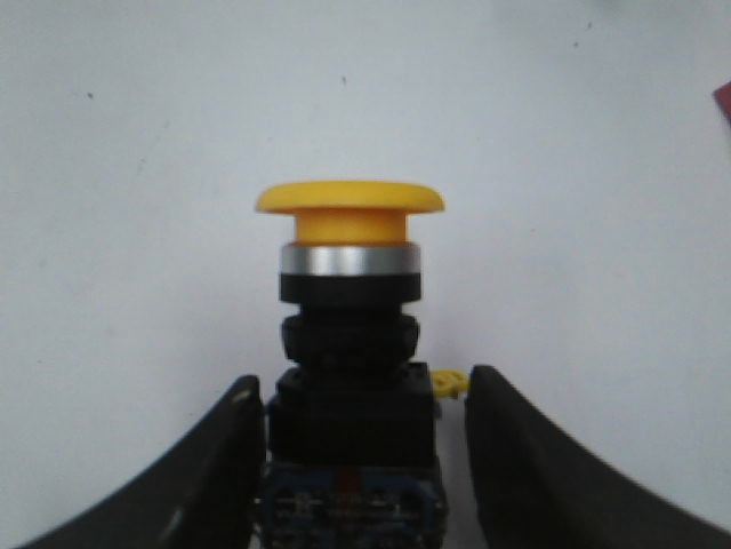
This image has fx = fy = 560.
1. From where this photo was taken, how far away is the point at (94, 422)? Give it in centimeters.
15.0 cm.
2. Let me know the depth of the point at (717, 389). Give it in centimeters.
It's about 15.9 cm away.
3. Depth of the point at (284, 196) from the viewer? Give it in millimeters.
It's 102 mm away.
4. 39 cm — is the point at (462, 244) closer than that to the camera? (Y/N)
Y
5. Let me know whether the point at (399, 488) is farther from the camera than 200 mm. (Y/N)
N
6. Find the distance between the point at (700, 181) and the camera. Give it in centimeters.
It's roughly 16.5 cm from the lens.
